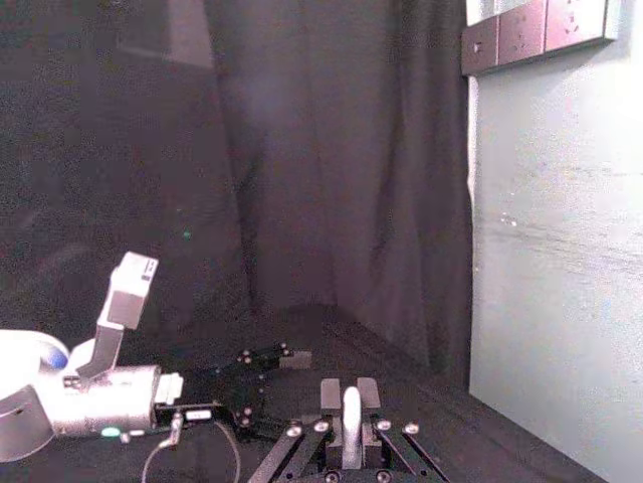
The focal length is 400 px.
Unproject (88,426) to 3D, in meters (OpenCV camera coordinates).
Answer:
(-0.194, 0.154, 0.328)

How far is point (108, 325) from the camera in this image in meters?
0.292

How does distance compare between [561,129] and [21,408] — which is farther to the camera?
[561,129]

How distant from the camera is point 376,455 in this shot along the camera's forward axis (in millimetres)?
131

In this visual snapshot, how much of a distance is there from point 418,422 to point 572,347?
39.6 cm

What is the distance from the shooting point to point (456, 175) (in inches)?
32.56

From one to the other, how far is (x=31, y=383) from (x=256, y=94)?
605 mm

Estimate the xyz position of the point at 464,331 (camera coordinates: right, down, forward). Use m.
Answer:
(0.320, 0.200, 0.880)

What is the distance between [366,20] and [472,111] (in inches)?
11.05

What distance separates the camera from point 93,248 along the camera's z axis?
28.16 inches

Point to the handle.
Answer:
(351,422)

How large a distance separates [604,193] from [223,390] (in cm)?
63.9

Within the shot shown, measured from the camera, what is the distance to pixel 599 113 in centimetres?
61.4

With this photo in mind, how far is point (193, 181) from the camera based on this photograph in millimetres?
750

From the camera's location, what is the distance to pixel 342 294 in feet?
2.993

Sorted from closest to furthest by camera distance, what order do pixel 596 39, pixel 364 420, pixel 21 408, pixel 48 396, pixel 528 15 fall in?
pixel 364 420, pixel 21 408, pixel 48 396, pixel 596 39, pixel 528 15

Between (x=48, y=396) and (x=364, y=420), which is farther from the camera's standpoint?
(x=48, y=396)

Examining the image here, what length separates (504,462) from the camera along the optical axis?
0.423 meters
